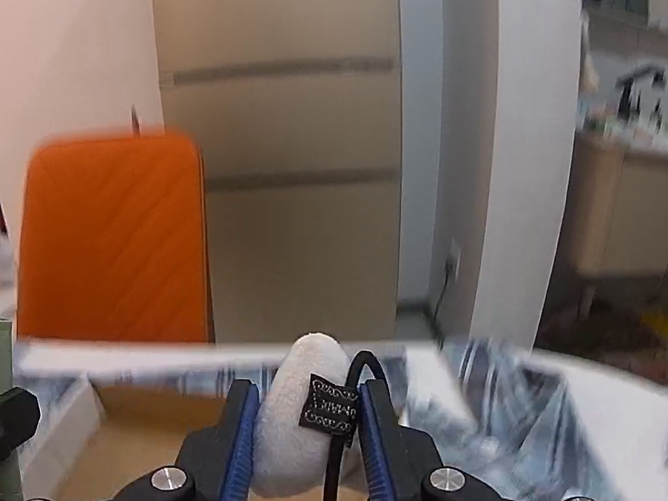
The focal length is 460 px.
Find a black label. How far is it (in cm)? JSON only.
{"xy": [331, 408], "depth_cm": 10.7}
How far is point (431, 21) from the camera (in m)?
1.260
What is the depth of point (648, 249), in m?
1.121
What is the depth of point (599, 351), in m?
1.450
